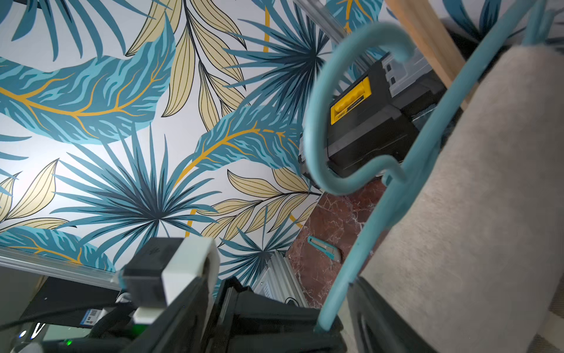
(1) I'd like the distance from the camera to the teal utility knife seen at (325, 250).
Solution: Estimated at 0.603 m.
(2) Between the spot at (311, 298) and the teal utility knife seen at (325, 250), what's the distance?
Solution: Approximately 0.135 m.
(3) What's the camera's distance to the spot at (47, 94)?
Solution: 0.479 m.
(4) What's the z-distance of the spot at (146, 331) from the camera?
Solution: It's 0.064 m away.
